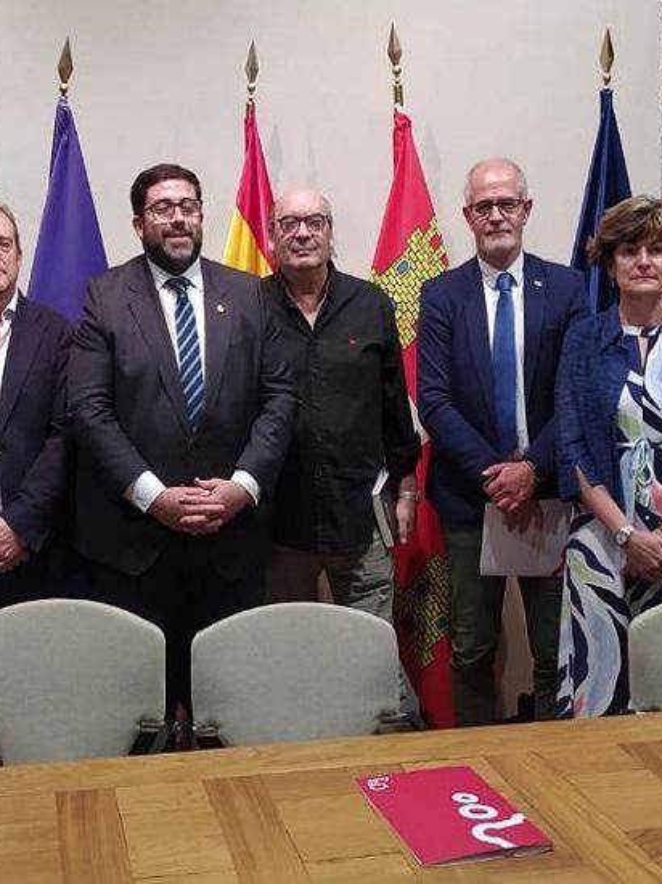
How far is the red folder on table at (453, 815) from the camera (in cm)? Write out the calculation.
Edges: (357, 781), (551, 847)
True size ≈ 26.8 cm
Size in pixels = √((551 - 357)² + (847 - 781)²) = 205 px
Focal length ≈ 1290 px
Depth = focal length × true size / size in pixels = 1290 × 26.8 / 205 = 168.6 cm
